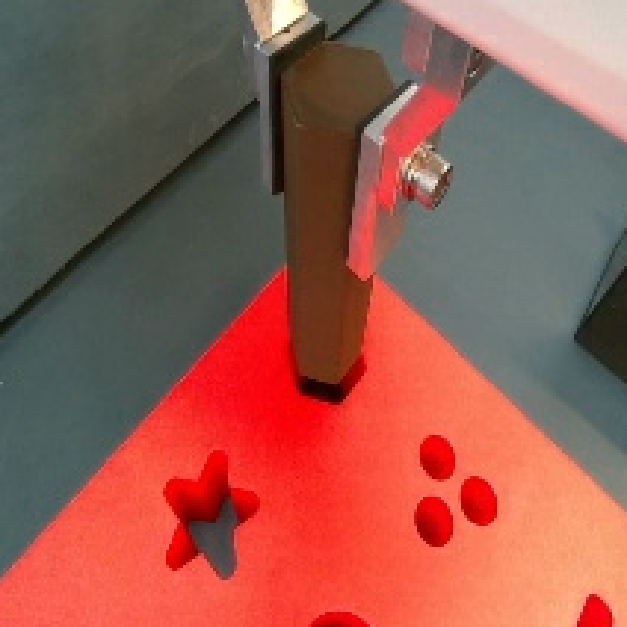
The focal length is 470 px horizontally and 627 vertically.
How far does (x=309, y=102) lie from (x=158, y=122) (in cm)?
21.7

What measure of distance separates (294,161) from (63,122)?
208 mm

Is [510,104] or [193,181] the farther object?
[510,104]

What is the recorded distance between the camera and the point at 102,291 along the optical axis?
27.9 centimetres

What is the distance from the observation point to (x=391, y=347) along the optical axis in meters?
0.215

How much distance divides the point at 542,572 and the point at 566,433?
9.6 centimetres

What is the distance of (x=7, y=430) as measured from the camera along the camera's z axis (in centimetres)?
24.0

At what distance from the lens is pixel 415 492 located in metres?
0.188

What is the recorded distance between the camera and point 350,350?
185 millimetres

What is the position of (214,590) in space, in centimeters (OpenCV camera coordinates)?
(-3.6, 7.6, 17.0)

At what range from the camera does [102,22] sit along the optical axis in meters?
0.277

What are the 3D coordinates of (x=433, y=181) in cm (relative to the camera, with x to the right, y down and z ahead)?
(2.8, -2.3, 11.0)

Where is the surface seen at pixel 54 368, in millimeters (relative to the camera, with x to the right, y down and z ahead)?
(-146, 23, 256)

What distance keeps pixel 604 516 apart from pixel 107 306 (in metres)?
0.263

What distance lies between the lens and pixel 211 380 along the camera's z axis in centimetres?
20.4

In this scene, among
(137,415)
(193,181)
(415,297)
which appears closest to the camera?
(137,415)

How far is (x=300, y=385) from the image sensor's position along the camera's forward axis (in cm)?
20.8

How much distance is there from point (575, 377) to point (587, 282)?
0.188 ft

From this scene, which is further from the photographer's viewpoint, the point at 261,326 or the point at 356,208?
the point at 261,326

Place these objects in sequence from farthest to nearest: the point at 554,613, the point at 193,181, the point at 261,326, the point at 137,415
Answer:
the point at 193,181, the point at 137,415, the point at 261,326, the point at 554,613

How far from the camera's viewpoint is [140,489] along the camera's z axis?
0.183 meters

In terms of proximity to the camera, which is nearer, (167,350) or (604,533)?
(604,533)

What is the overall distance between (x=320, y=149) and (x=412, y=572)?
12.4cm
